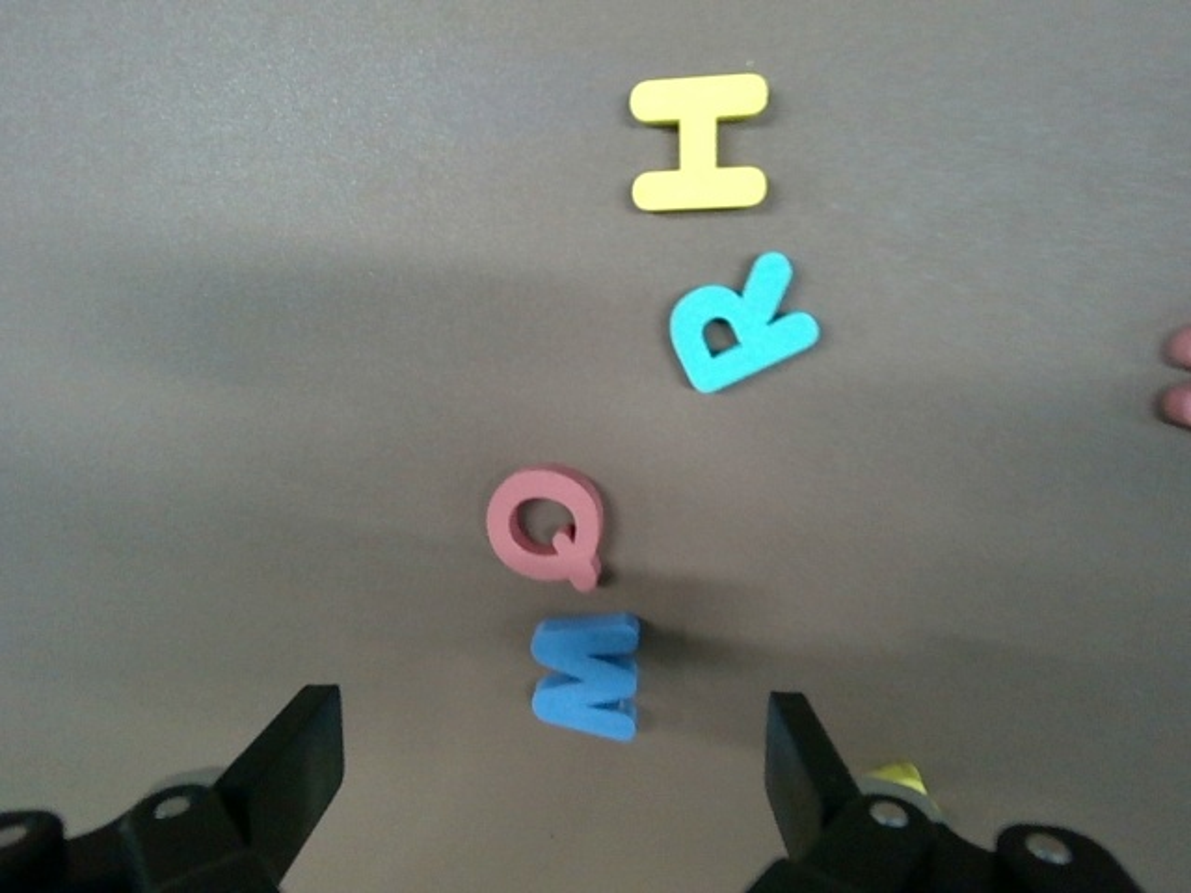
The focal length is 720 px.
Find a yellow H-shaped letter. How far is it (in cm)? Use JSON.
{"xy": [693, 103], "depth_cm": 16.7}
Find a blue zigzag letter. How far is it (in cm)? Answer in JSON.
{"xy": [588, 693], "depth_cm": 21.2}
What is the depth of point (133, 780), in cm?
25.1
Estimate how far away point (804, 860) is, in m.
0.088
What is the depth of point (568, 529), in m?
0.202
